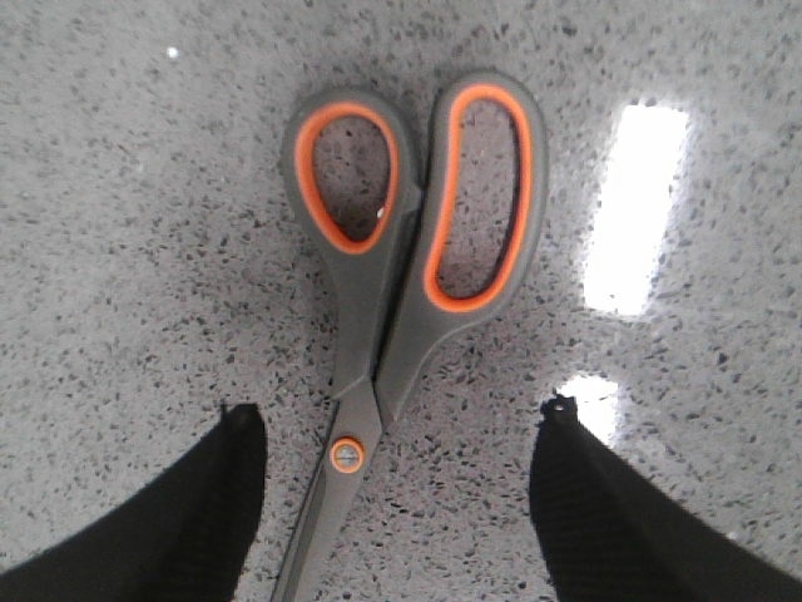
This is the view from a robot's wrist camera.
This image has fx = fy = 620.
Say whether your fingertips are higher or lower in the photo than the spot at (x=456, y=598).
higher
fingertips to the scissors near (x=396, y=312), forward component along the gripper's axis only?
7.0 cm
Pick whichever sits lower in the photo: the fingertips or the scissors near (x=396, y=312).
the fingertips
